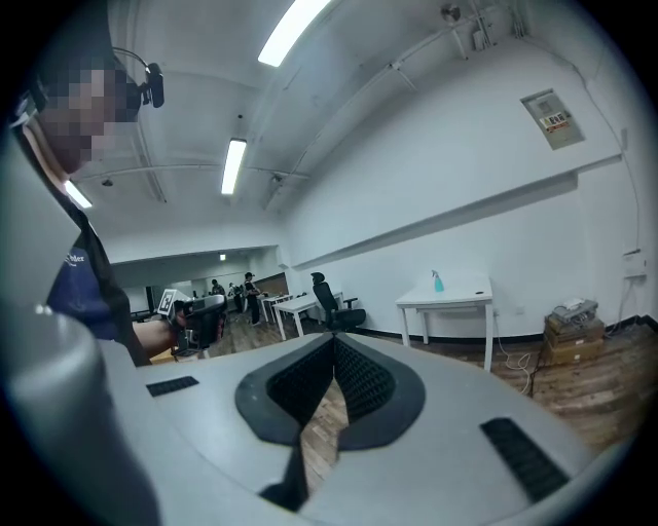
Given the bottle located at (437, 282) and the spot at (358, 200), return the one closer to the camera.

The nearer one is the bottle located at (437, 282).

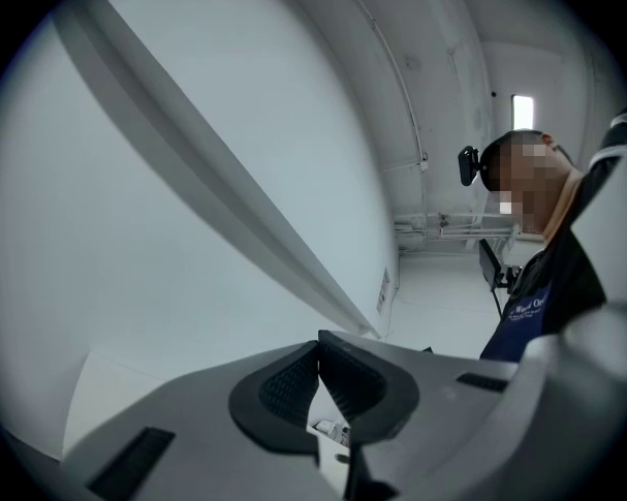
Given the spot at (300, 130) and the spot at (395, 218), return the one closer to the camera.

The nearer one is the spot at (300, 130).

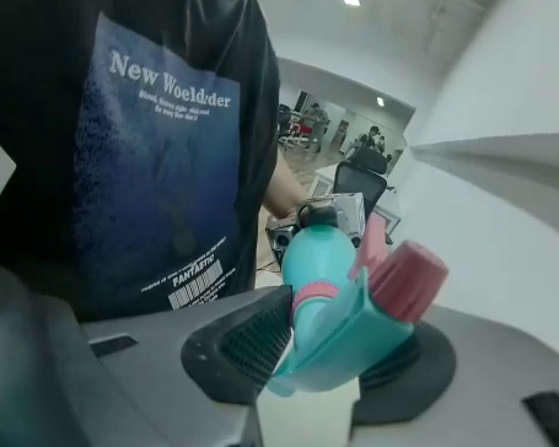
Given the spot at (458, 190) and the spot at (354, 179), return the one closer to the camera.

The nearer one is the spot at (458, 190).

